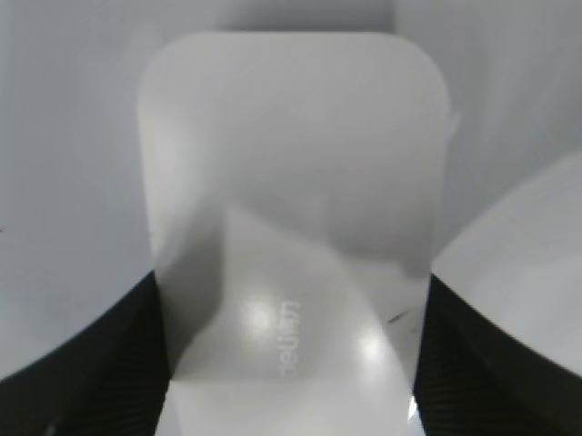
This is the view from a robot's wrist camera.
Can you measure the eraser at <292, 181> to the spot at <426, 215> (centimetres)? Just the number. 2.9
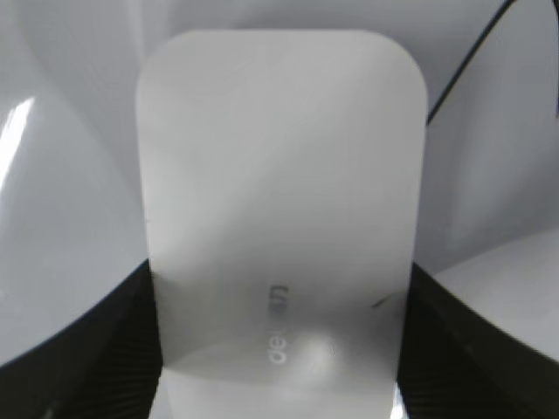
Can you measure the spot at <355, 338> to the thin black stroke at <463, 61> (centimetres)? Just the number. 7.1
